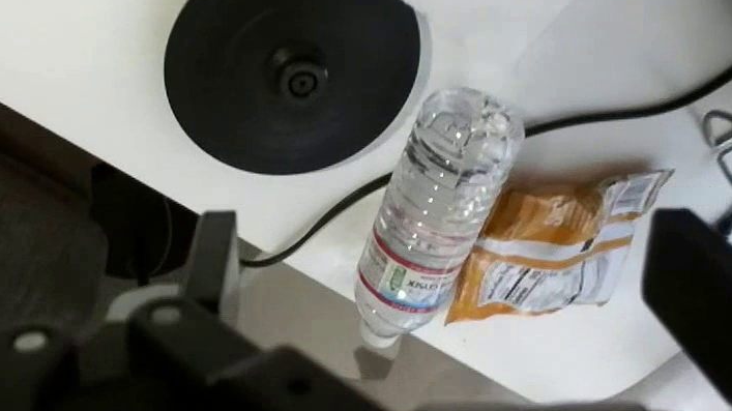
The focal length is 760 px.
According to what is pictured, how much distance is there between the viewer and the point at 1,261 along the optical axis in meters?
0.877

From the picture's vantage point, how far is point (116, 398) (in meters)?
0.112

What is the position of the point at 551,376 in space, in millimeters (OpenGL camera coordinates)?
(165, -153, -716)

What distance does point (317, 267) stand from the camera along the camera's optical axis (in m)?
0.544

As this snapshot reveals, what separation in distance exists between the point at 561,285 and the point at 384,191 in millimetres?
161

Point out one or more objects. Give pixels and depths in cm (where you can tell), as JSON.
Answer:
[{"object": "bottle", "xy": [433, 224], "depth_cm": 46.2}, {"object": "cord", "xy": [626, 113]}, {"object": "packet", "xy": [549, 254], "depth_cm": 54.8}]

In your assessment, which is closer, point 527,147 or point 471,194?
point 471,194

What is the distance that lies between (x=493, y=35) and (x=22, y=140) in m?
0.721

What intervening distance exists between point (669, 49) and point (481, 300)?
219 millimetres

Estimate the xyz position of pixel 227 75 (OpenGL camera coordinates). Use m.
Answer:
(-0.076, 0.072, -0.408)

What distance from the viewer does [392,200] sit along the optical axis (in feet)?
1.544

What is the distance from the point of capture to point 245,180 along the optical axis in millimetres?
479

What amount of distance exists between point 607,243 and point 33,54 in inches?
16.47

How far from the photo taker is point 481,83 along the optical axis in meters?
0.484

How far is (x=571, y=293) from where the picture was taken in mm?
593

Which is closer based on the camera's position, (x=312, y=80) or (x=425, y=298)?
(x=312, y=80)

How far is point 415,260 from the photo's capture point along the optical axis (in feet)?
1.569

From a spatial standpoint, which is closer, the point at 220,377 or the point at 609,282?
the point at 220,377
